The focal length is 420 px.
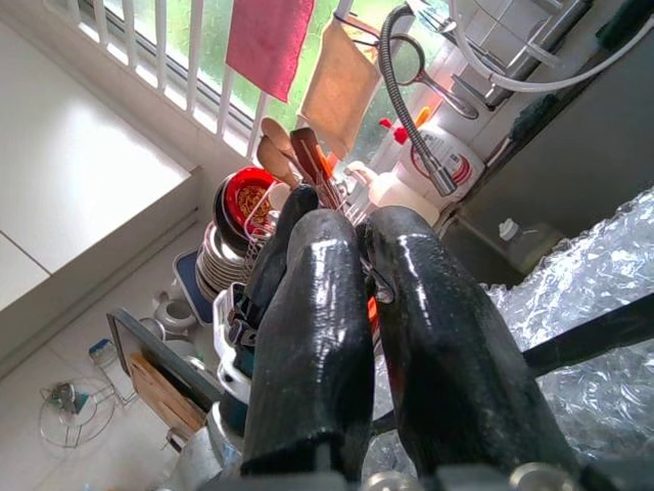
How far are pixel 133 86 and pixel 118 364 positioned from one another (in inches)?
29.31

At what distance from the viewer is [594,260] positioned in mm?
127

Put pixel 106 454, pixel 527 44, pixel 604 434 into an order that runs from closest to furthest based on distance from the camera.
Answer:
pixel 604 434 → pixel 527 44 → pixel 106 454

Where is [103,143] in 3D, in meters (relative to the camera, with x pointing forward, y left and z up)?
(1.070, 0.599, 0.247)

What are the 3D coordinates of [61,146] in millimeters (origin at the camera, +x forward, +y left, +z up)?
(1028, 684, 230)

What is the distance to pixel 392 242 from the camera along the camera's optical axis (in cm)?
7.5

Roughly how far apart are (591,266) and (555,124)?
0.459 m

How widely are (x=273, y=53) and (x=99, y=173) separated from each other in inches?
22.65

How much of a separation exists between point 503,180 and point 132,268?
103.2 centimetres

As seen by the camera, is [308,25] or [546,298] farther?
[308,25]

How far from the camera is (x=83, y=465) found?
976 millimetres

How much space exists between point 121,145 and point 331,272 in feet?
3.903

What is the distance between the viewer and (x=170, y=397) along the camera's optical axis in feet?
2.345

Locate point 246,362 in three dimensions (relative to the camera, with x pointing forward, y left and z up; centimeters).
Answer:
(23.5, 4.8, -7.3)

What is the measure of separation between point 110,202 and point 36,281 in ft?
0.811

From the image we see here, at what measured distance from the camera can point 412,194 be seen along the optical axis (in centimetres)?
78.4

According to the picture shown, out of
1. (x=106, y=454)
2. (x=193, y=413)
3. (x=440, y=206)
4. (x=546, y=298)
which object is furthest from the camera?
(x=106, y=454)

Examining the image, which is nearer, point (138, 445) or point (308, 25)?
point (308, 25)

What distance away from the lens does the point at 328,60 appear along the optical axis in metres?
0.746

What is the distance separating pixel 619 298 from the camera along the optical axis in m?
0.107

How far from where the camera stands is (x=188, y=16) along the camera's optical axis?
900 millimetres

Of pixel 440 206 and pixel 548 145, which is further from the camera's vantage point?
pixel 440 206

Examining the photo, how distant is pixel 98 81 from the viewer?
112.8 cm
